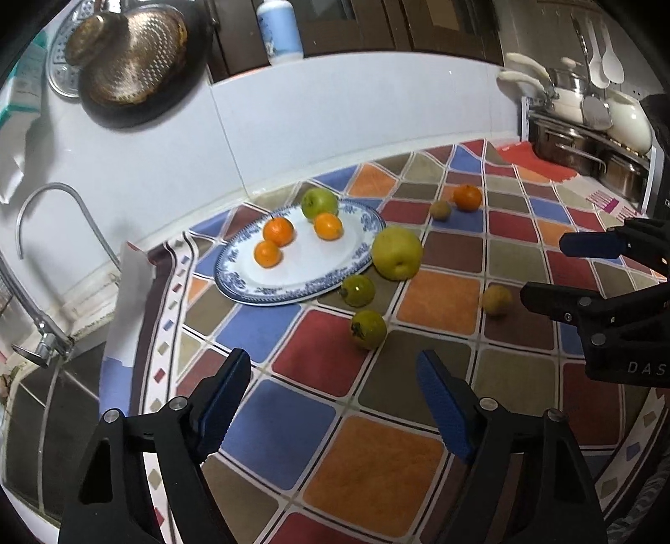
From this vantage point, how far off is the small green fruit at pixel x=369, y=329?
17.9 cm.
What's the straight distance from the spot at pixel x=212, y=438 over to the small green fruit at pixel x=369, y=329?
It comes to 13.2 cm.
From where this photo was taken, how far away is the spot at pixel x=398, y=188?
The camera is 40.1 cm from the spot at pixel x=398, y=188.
